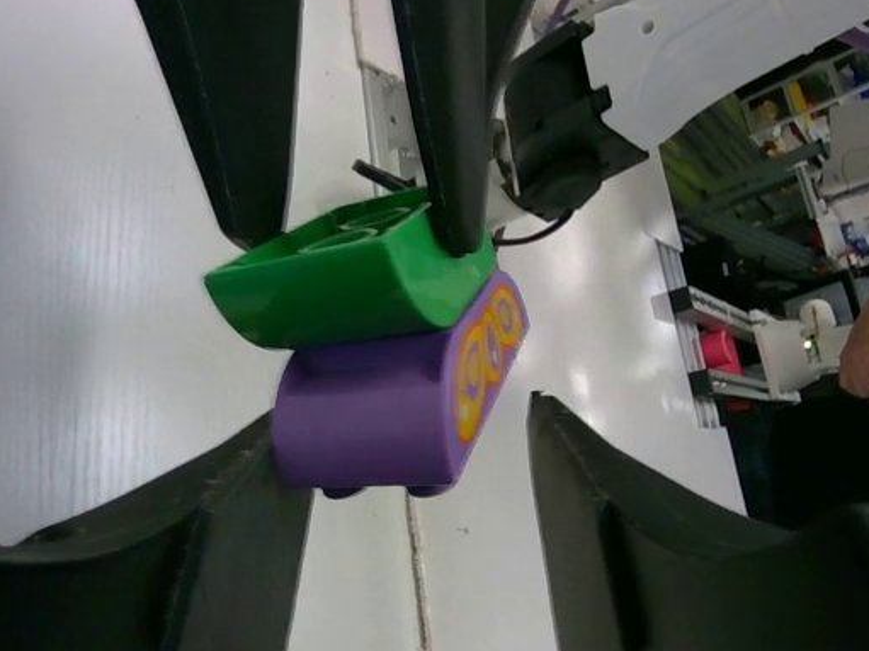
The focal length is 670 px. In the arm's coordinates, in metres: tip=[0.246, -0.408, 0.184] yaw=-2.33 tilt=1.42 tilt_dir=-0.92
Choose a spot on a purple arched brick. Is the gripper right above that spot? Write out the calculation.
Purple arched brick: at (374, 412)
Going straight down, the gripper lands at: (421, 409)
Offset right in the image ≈ -0.035 m
Offset up in the image ≈ -0.015 m
Image right, in the arm's axes = (cos(yaw), sin(yaw)) = (cos(-2.33), sin(-2.33)) = (-0.688, -0.725)
Image up, in the arm's axes = (-sin(yaw), cos(yaw)) = (0.725, -0.688)
Move = offset right * image right + offset up * image up = -0.035 * (-0.688, -0.725) + (-0.015) * (0.725, -0.688) = (0.013, 0.036) m
New position = tip + move = (0.246, -0.408) + (0.013, 0.036) = (0.259, -0.372) m
Length of the move = sqrt(0.013^2 + 0.036^2) = 0.038 m
Lined up (within 0.02 m)? 0.038 >= 0.02, so no
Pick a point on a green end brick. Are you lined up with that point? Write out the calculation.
Green end brick: at (364, 274)
Going straight down, the gripper lands at: (421, 409)
Offset right in the image ≈ -0.048 m
Offset up in the image ≈ -0.002 m
Image right, in the arm's axes = (cos(yaw), sin(yaw)) = (cos(-2.33), sin(-2.33)) = (-0.688, -0.725)
Image up, in the arm's axes = (-sin(yaw), cos(yaw)) = (0.725, -0.688)
Move = offset right * image right + offset up * image up = -0.048 * (-0.688, -0.725) + (-0.002) * (0.725, -0.688) = (0.032, 0.036) m
New position = tip + move = (0.246, -0.408) + (0.032, 0.036) = (0.278, -0.372) m
Length of the move = sqrt(0.032^2 + 0.036^2) = 0.048 m
Lined up (within 0.02 m)? 0.048 >= 0.02, so no
